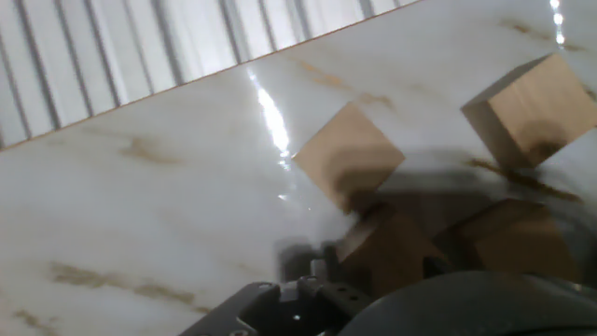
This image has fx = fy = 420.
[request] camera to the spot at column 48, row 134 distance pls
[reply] about 0.298 metres
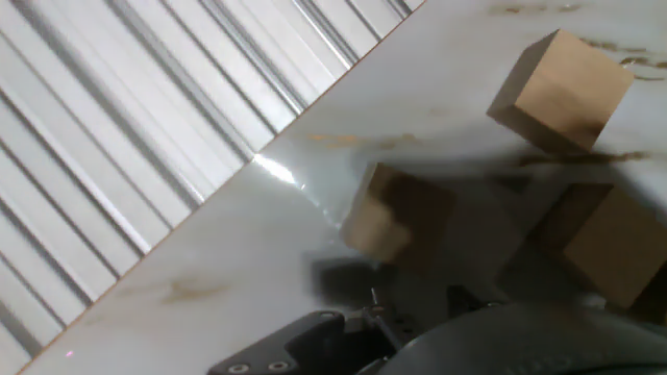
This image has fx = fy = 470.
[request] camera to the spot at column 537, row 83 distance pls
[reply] about 0.260 metres
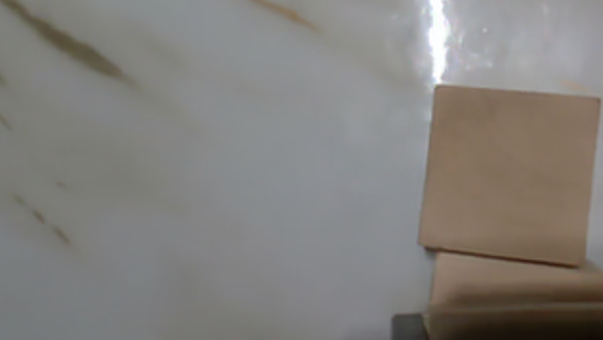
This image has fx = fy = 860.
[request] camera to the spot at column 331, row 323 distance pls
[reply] about 0.306 metres
